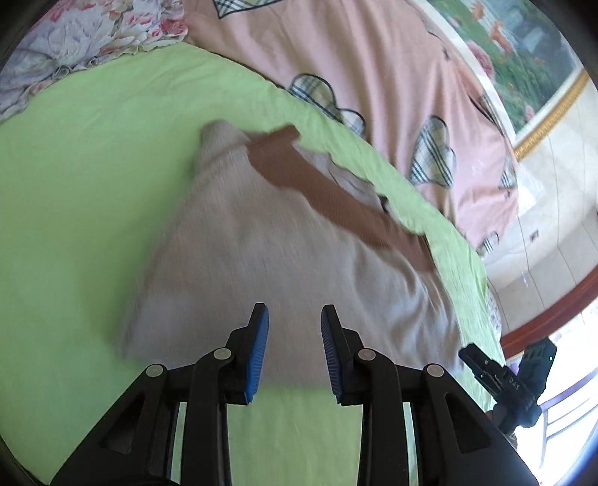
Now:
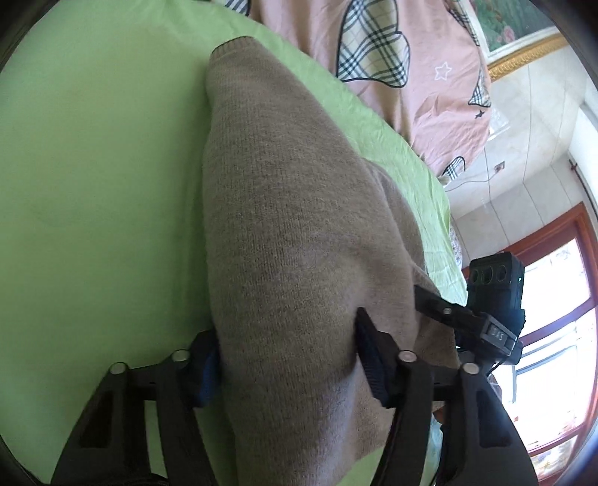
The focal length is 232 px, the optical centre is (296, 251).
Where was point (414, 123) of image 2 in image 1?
[458, 210]
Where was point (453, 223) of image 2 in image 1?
[494, 294]
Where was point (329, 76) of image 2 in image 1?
[406, 182]
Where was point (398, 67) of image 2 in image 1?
[447, 173]
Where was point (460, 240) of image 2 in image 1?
[500, 310]
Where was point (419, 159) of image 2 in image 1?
[461, 237]
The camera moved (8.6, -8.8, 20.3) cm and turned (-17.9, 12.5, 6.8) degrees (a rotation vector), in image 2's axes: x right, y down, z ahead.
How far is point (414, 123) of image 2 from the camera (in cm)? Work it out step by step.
Match in image 1: (458, 210)
Lens distortion: too large to triangulate
Depth ~ 41.6 cm
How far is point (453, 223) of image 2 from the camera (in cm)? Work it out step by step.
Match in image 1: (494, 294)
Lens distortion: too large to triangulate
Depth ~ 164.6 cm
